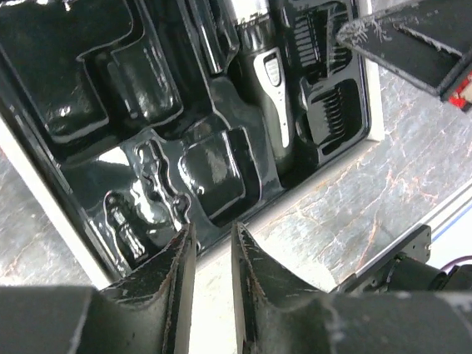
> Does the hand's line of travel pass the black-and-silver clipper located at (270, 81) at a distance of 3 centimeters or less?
No.
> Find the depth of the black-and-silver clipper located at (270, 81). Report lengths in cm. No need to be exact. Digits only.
23
